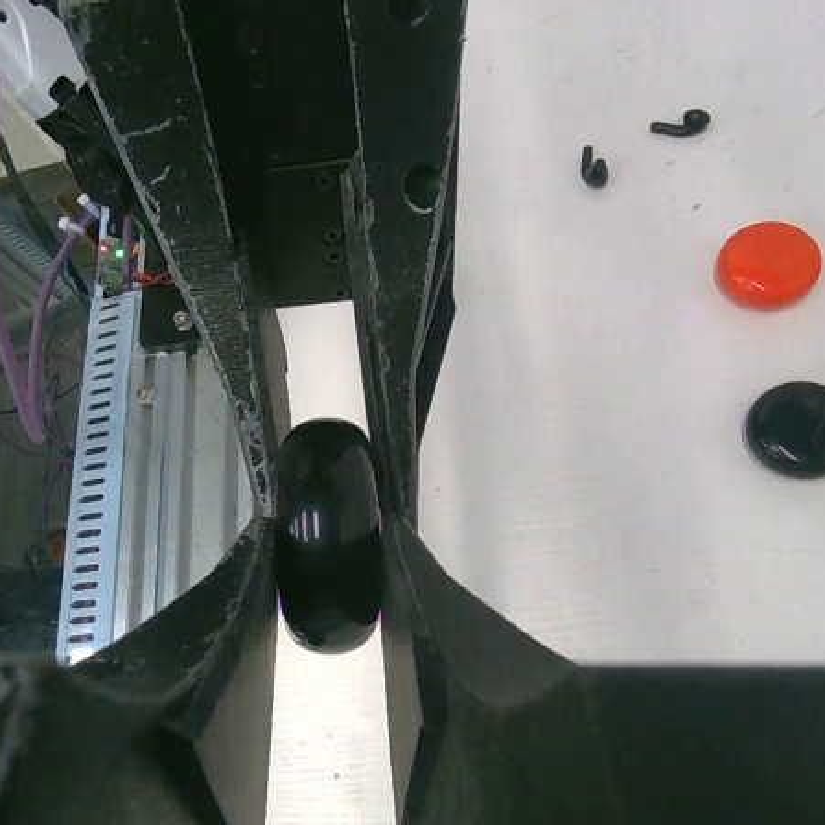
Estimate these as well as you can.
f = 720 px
Query: How far forward until the jaws are level with the black earbud seen at column 695, row 120, in centimeters?
Result: 33.9
Query: Could you work out how far sideways the hand needs to shift to line up with the black earbud seen at column 695, row 120, in centimeters? Use signs: + is right.
Result: 21.3
